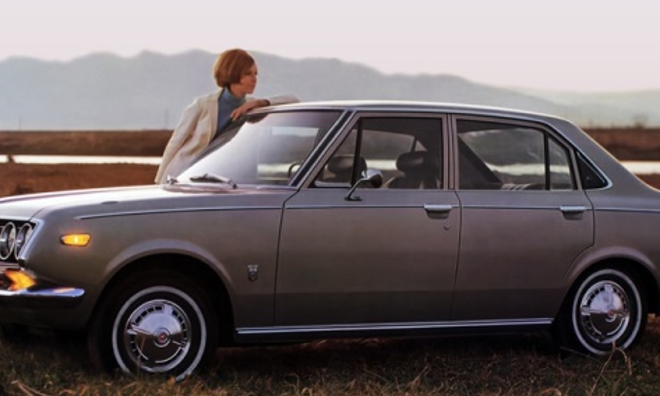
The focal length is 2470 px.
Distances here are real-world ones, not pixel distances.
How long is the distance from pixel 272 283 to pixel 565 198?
116 inches

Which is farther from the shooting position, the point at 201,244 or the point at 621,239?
the point at 621,239

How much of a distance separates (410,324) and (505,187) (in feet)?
4.44

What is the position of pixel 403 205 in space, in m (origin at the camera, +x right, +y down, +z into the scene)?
(0.47, 0.05, 15.76)

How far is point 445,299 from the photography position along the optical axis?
52.8 ft

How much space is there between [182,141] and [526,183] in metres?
3.05

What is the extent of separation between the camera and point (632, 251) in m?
17.4

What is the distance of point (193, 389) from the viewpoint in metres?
13.2

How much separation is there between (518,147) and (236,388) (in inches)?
169

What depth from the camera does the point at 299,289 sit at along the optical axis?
15.2 metres

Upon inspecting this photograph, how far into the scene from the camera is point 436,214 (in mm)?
15951

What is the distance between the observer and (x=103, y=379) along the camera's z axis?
1408 cm

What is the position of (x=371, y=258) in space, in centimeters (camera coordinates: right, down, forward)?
(26, 38, 1555)

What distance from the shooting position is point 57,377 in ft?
46.4

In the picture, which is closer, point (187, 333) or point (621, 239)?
point (187, 333)

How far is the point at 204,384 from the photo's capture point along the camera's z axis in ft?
45.3

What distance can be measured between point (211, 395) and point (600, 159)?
211 inches

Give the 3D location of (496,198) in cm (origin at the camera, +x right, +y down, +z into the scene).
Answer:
(111, 0, 1647)

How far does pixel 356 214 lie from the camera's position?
1545 cm

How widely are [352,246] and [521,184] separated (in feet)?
6.65

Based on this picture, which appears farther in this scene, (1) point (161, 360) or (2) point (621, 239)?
(2) point (621, 239)
